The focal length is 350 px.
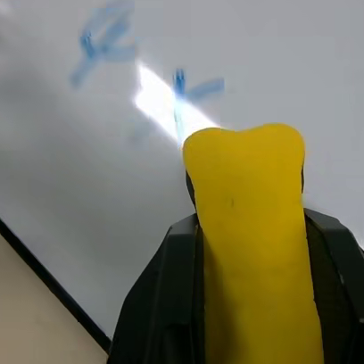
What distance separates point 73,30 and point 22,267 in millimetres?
120

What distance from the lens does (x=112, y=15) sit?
18.6 centimetres

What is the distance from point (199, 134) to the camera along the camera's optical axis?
0.324 ft

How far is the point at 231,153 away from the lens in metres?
0.094

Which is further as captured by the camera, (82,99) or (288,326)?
(82,99)

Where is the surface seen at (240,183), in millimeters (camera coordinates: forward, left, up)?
(90, -15, 0)

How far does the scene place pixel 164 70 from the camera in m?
0.173

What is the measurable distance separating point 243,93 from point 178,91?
0.030 meters

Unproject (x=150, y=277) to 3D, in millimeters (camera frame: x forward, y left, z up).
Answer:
(73, 6, -20)

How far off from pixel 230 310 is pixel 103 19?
16.4 centimetres

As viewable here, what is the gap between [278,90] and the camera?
159 mm

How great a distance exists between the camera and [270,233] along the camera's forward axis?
0.274 feet

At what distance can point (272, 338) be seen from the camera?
7.6 cm

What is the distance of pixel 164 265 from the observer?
7.4 centimetres

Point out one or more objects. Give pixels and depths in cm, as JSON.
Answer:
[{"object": "eraser", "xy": [251, 248], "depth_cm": 8.3}]

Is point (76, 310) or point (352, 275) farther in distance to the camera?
point (76, 310)

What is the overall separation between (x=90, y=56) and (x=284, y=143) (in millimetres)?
126
